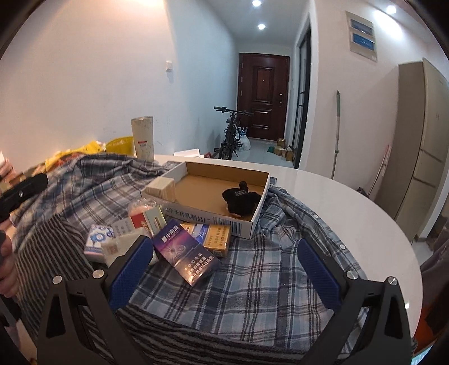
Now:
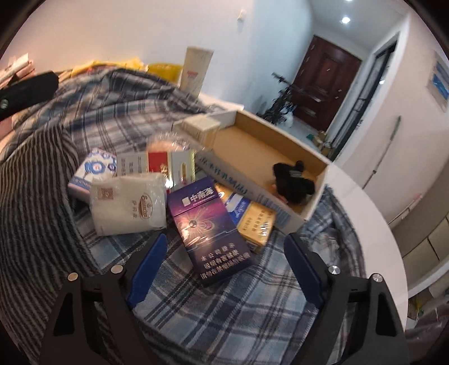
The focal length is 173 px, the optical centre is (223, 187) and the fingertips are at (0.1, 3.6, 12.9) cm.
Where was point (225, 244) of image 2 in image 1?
[196, 255]
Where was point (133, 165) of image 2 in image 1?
[124, 227]
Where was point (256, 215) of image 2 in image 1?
[215, 232]
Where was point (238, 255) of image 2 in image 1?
[206, 259]
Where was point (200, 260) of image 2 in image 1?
[184, 271]
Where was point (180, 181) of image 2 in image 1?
[157, 228]
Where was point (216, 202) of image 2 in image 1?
[182, 232]
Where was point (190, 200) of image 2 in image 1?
[166, 237]
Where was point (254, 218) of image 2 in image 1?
[214, 235]
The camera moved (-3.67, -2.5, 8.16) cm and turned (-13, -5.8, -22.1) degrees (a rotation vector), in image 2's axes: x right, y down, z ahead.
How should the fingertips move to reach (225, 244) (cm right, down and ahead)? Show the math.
Match in image 1: (196, 255)
Lens distortion: small
Without the rotation = (196, 255) rotated by (13, 5.8, 22.1) degrees = (200, 202)
Disparity in y = 202 − 244 = -42 px
Pixels from centre = 202 − 187 = 15 px
Depth = (focal length × move down − pixels from centre × move ahead) / disparity = (173 × (-2.5) − 15 × 8.16) / (-42) = (-432.5 − 122.4) / (-42) = -554.9 / (-42) = 13.2 cm
Right of the camera ≈ 0.1 cm
Down from the camera ≈ 4.5 cm
Offset = (right, down, depth) − fingertips = (0.1, 4.5, 13.2) − (0.1, 3.6, 12.9) = (0.0, 0.9, 0.3) cm
Between the fingers? yes
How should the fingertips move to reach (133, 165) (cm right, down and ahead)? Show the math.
Match in image 1: (124, 227)
Lens distortion: too large to triangulate
Estimated depth ≈ 16.0 cm
Right of the camera ≈ -9.3 cm
Down from the camera ≈ -2.3 cm
Offset = (right, down, depth) − fingertips = (-9.3, -2.3, 16.0) − (0.1, 3.6, 12.9) = (-9.4, -5.9, 3.1) cm
Between the fingers? no
